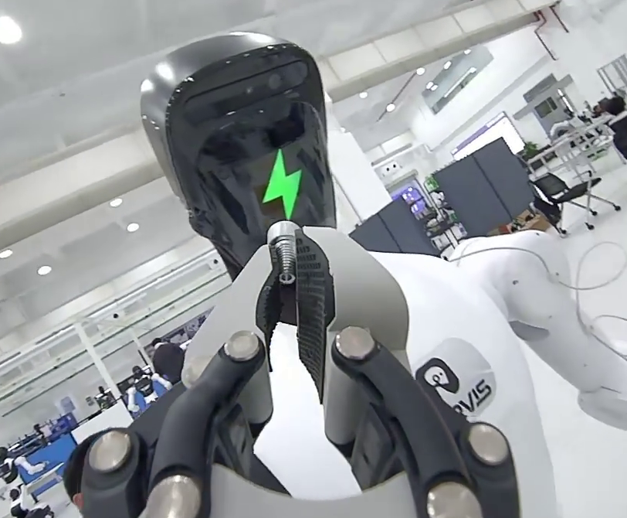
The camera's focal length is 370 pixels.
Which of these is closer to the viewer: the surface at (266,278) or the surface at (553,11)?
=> The surface at (266,278), it seems.
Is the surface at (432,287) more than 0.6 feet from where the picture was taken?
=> yes
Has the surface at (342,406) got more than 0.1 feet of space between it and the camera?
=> yes
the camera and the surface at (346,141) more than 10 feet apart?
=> yes
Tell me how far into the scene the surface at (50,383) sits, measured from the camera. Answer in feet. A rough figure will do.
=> Depth: 19 feet.
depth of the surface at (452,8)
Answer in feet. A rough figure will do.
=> 20 feet.
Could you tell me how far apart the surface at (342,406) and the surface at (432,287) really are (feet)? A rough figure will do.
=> approx 1 foot
